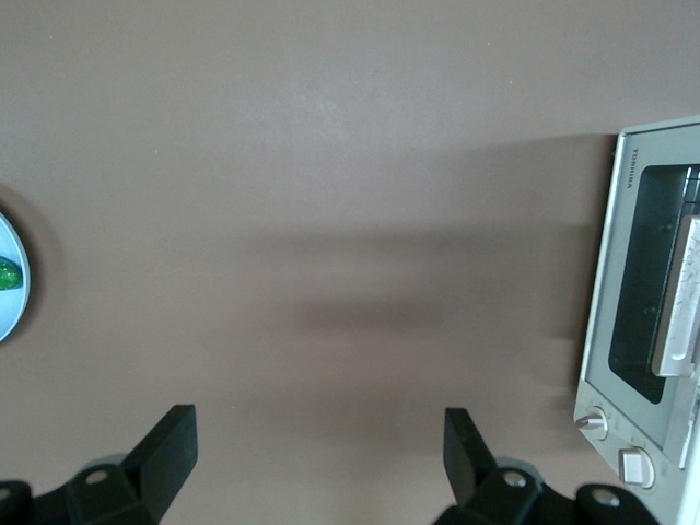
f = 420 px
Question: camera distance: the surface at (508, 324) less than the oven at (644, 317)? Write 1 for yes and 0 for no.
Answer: 0

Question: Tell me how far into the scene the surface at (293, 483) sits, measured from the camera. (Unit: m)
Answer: approx. 0.583 m

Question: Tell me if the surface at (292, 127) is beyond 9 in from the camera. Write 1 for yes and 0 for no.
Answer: 1

